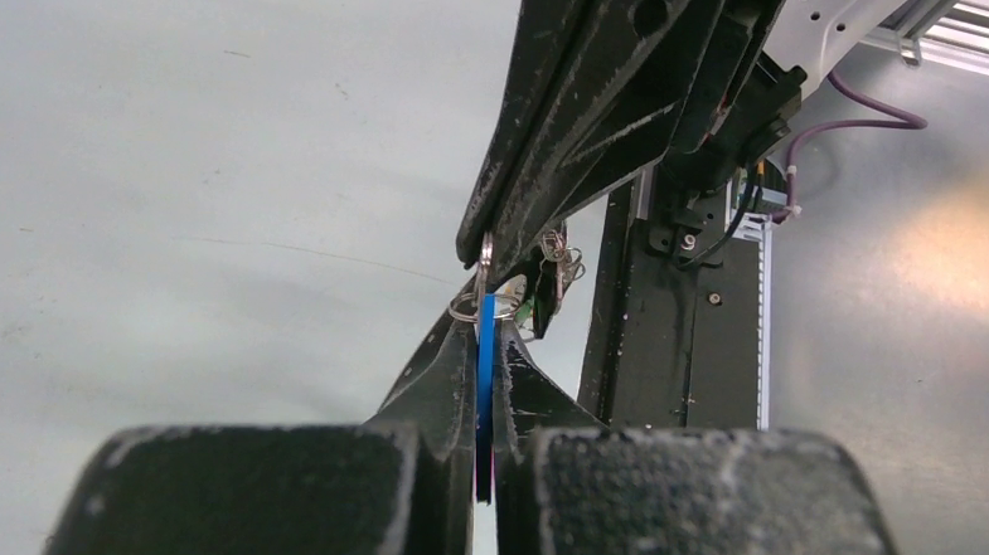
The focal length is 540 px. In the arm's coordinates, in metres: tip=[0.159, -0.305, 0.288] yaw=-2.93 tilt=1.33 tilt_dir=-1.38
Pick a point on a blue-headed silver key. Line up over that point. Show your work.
Blue-headed silver key: pixel (485, 363)
Where the gripper would land: (455, 454)
Error right in the picture ≈ -0.003 m
Error up in the picture ≈ -0.019 m, after correcting for the viewing angle (in raw pixels, the point is above the landing spot)
Picture right, in the arm's axes = (cos(yaw), sin(yaw)) = (cos(-2.93), sin(-2.93)) = (-0.978, -0.210)
Picture up, in the arm's axes = (-sin(yaw), cos(yaw)) = (0.210, -0.978)
Move = error right × picture right + error up × picture up = -0.003 × (-0.978, -0.210) + (-0.019) × (0.210, -0.978) = (-0.001, 0.019) m
New position = tip + move = (0.159, -0.305) + (-0.001, 0.019) = (0.158, -0.286) m
Length of the move = √((-0.001)² + 0.019²) = 0.019 m
Lined up to begin with (within 0.02 m)? 0.019 < 0.02, so yes
